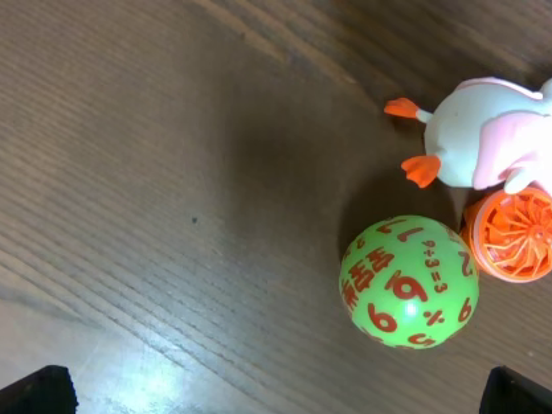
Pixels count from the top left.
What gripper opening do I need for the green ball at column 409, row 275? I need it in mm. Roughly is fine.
about 59 mm
